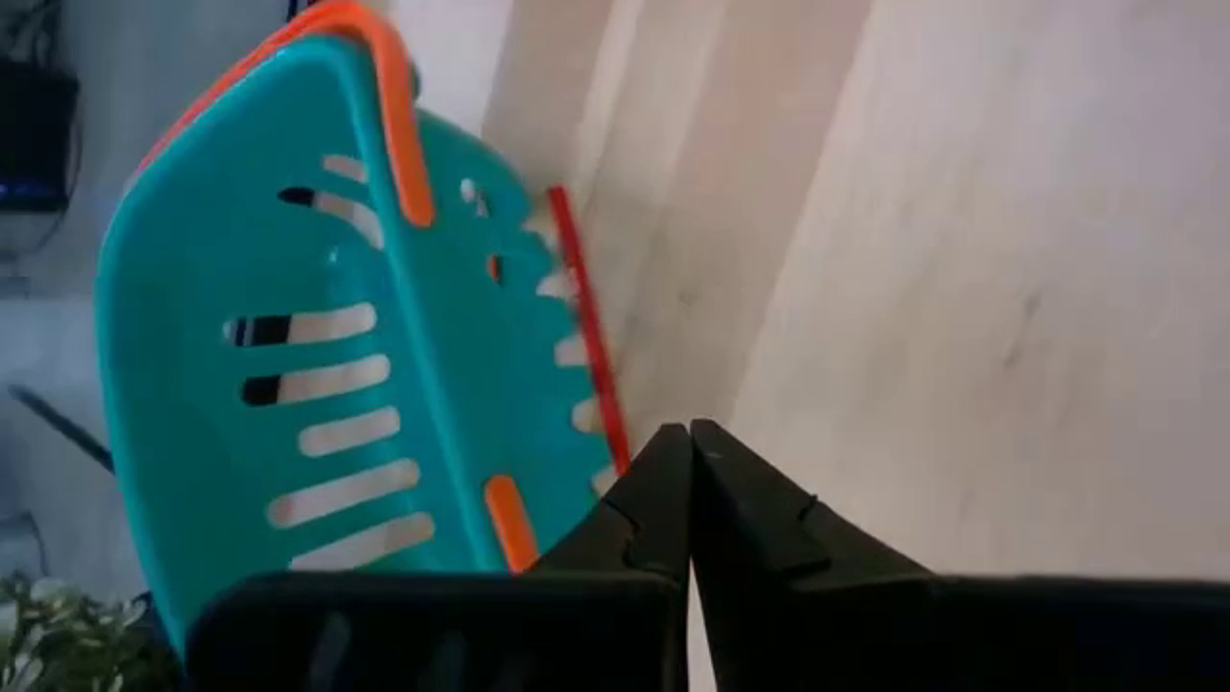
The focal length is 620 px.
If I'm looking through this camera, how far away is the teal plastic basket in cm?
about 28.4 cm
